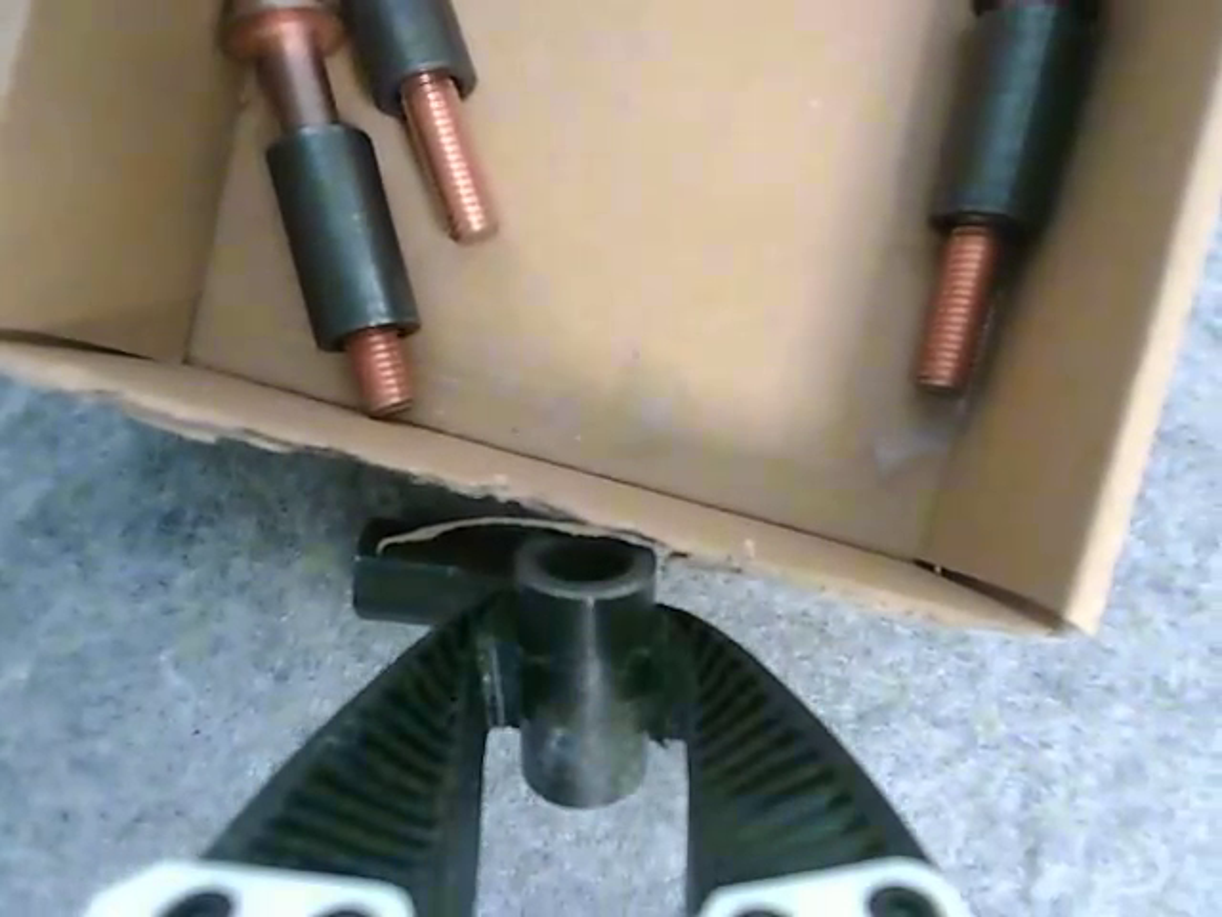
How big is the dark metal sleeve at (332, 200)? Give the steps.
True size ~ 3.4 cm
Opposite edges: (313, 128), (366, 327)
Size in the image = sqrt((366 - 313)**2 + (327 - 128)**2) = 206 px
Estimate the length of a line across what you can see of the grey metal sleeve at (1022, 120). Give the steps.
True size ~ 1.9 cm
Opposite edges: (960, 106), (1074, 133)
Size in the image = sqrt((1074 - 960)**2 + (133 - 106)**2) = 117 px
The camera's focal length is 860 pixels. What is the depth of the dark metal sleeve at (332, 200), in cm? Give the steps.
Depth = focal length * true size / size in the image = 860 * 3.4 / 206 = 14.2 cm
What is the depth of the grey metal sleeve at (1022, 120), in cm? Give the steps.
Depth = focal length * true size / size in the image = 860 * 1.9 / 117 = 14.0 cm
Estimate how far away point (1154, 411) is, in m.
0.108
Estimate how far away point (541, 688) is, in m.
0.113
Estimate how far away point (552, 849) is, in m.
0.163
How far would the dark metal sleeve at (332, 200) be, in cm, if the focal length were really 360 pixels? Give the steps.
Depth = focal length * true size / size in the image = 360 * 3.4 / 206 = 5.9 cm
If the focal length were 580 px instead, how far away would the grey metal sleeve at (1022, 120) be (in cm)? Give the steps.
Depth = focal length * true size / size in the image = 580 * 1.9 / 117 = 9.4 cm
